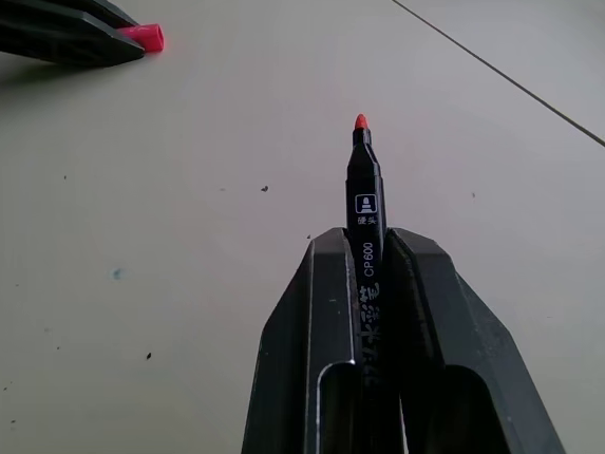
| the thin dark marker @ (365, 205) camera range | 97 mm |
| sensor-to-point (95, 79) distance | 219 mm |
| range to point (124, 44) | 220 mm |
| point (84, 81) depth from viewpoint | 217 mm |
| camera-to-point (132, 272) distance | 155 mm |
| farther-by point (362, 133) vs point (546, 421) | 60 mm |
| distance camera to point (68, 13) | 209 mm |
